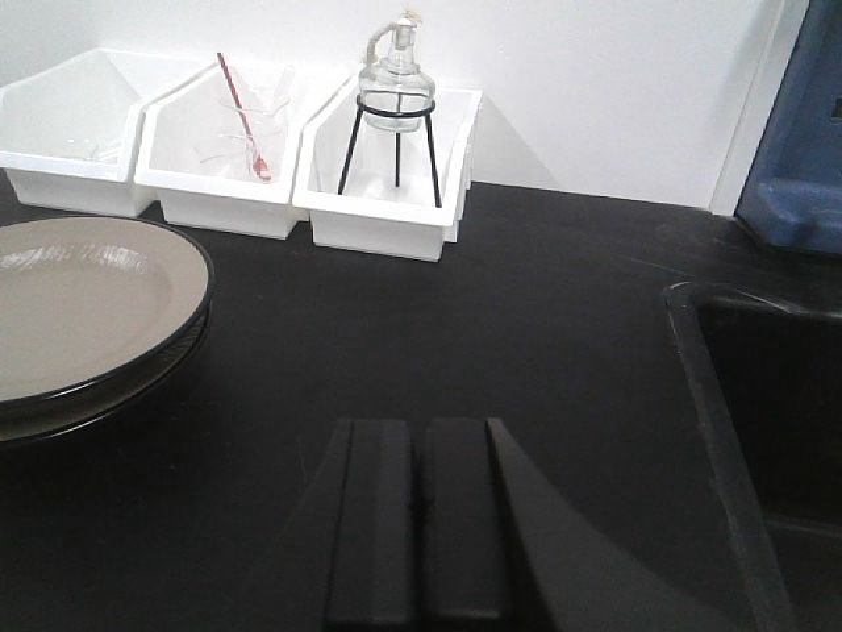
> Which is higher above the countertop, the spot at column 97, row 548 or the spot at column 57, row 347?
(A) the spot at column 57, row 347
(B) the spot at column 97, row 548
A
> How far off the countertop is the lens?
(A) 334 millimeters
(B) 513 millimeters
A
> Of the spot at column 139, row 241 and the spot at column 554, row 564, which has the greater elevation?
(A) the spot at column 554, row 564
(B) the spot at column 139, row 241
A
